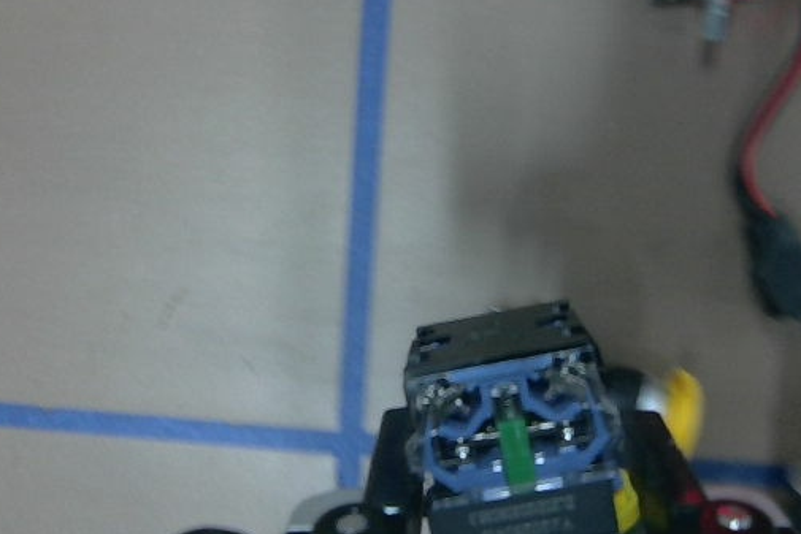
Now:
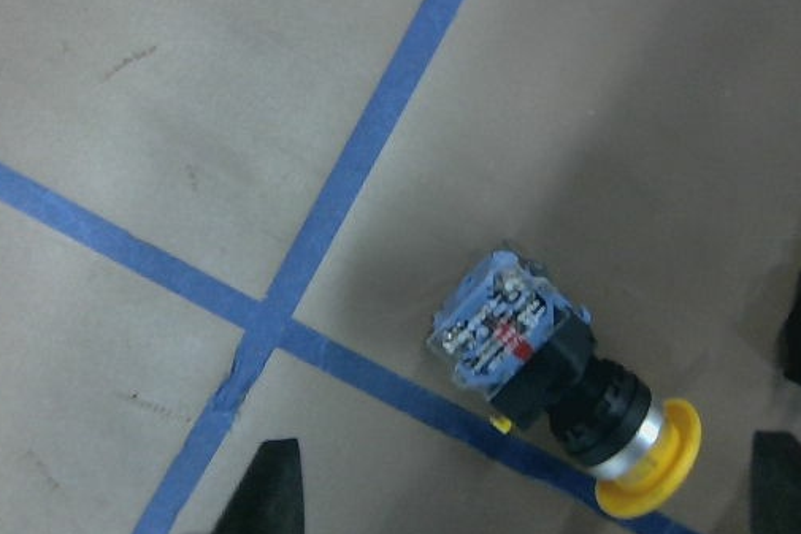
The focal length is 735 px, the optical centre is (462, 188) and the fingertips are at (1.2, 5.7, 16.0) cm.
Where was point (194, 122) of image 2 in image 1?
[235, 327]
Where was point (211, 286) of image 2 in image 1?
[298, 435]
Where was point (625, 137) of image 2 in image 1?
[546, 191]
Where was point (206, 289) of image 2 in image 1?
[296, 439]
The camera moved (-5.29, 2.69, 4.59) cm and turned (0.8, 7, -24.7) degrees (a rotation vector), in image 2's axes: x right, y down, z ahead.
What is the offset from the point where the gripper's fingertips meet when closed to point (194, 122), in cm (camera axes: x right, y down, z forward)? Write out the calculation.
Same point in image 1: (235, 327)
Lens distortion: small
With the camera's turn undone = (235, 327) rotated by (-0.8, -7, 24.7) degrees = (92, 212)
Parallax in x = 92 - 194 = -102 px
Pixels from centre = 92 - 462 = -370 px
Depth = (focal length · move right - pixels from centre · move ahead) / parallax = (735 · (-5.29) - (-370) · 4.59) / (-102) = (-3888.15 - (-1698.3)) / (-102) = -2189.85 / (-102) = 21.5 cm
Right of the camera = (x - centre x) · depth / focal length = (194 - 462) · 21.5 / 735 = -7.8 cm
Down from the camera = (y - centre y) · depth / focal length = (122 - 188) · 21.5 / 735 = -1.9 cm
Offset = (right, down, depth) - fingertips = (-7.8, -1.9, 21.5) - (1.2, 5.7, 16.0) = (-9.0, -7.6, 5.5) cm
Between the fingers? no
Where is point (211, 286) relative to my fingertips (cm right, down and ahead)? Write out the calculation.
Same point in image 1: (298, 435)
Lens distortion: small
With the camera's turn undone = (298, 435) rotated by (-0.8, -7, 24.7) degrees = (106, 342)
Parallax in x = 106 - 211 = -105 px
Pixels from centre = 106 - 462 = -356 px
Depth = (focal length · move right - pixels from centre · move ahead) / parallax = (735 · (-5.29) - (-356) · 4.59) / (-105) = (-3888.15 - (-1634.04)) / (-105) = -2254.11 / (-105) = 21.5 cm
Right of the camera = (x - centre x) · depth / focal length = (211 - 462) · 21.5 / 735 = -7.3 cm
Down from the camera = (y - centre y) · depth / focal length = (286 - 188) · 21.5 / 735 = 2.9 cm
Offset = (right, down, depth) - fingertips = (-7.3, 2.9, 21.5) - (1.2, 5.7, 16.0) = (-8.5, -2.8, 5.5) cm
Between the fingers? no
